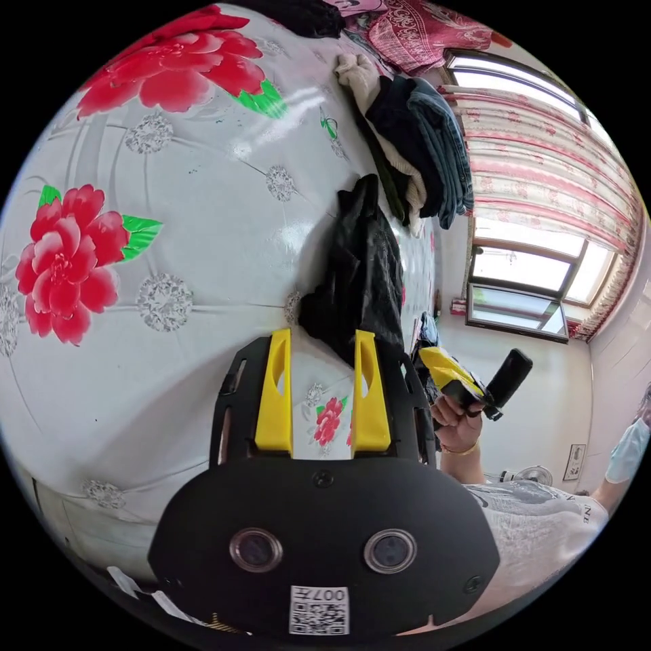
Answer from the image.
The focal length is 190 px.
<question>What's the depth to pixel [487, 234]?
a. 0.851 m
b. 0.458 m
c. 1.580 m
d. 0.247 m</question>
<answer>c.</answer>
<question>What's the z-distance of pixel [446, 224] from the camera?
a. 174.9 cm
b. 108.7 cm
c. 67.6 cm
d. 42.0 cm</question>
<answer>d.</answer>
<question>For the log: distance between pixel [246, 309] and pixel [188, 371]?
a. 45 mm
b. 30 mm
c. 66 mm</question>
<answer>c.</answer>
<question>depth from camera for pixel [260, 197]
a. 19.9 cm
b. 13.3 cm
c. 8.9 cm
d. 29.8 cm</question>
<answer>b.</answer>
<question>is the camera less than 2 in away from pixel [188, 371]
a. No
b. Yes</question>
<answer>a.</answer>
